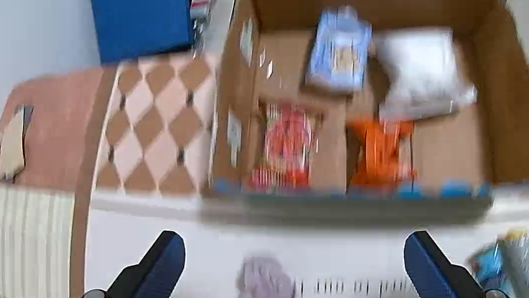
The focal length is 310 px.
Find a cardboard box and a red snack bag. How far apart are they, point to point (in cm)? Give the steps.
Cardboard box: pixel (471, 149), depth ≈ 33.7 cm
Red snack bag: pixel (289, 123), depth ≈ 32.3 cm
Offset in the image plane ≈ 22.8 cm
Depth offset = 33.7 - 32.3 = 1.4 cm
Straight-line distance = √(offset in the image plane² + depth offset²) = √(22.8² + 1.4²) = 22.8 cm
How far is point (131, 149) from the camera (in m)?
0.370
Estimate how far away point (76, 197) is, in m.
0.353
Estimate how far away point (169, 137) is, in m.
0.372
